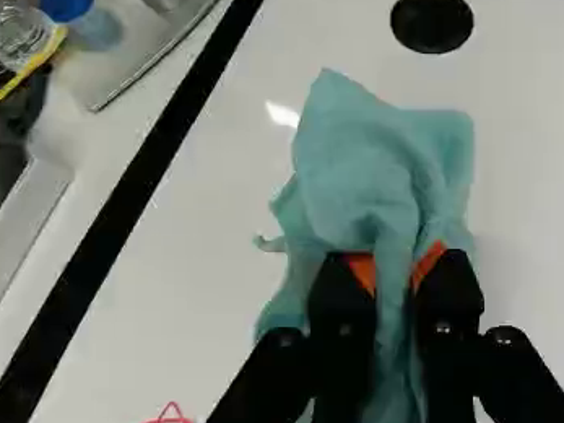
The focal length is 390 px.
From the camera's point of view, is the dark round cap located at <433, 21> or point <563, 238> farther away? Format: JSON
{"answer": "dark round cap located at <433, 21>"}
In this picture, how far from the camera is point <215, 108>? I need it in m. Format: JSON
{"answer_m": 0.407}
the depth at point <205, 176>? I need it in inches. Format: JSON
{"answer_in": 15.3}
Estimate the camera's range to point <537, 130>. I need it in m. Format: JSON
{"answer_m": 0.313}
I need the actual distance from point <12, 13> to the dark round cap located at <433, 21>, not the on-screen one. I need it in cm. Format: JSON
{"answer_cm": 51.6}
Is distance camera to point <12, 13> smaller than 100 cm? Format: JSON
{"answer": true}
